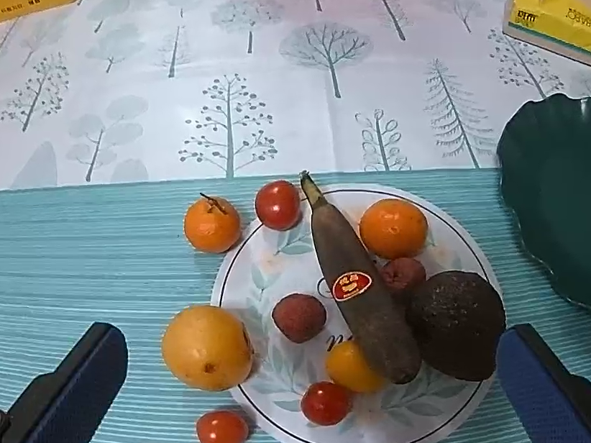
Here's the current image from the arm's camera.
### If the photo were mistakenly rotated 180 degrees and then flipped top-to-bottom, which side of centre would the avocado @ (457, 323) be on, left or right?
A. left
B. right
A

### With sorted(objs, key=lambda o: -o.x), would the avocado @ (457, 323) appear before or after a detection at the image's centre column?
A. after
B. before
B

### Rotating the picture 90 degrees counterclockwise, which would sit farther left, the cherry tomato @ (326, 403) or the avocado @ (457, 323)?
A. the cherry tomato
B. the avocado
B

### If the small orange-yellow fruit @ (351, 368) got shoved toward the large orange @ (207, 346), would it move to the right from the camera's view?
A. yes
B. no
B

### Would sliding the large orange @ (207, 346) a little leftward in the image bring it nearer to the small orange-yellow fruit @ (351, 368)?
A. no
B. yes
A

